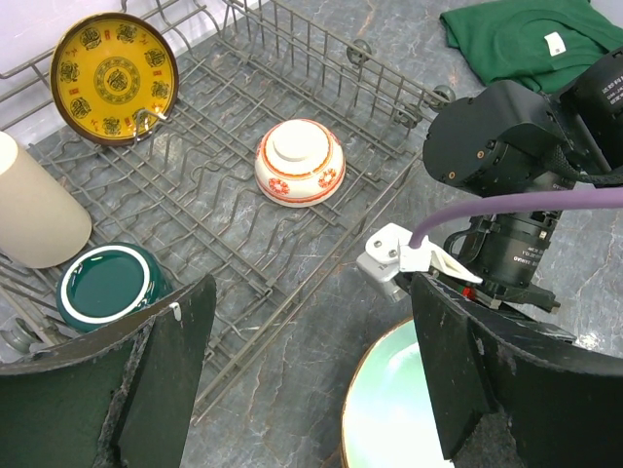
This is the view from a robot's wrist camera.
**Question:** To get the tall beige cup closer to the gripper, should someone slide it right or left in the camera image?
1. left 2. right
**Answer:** 2

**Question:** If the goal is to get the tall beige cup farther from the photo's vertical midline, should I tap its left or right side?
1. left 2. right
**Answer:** 2

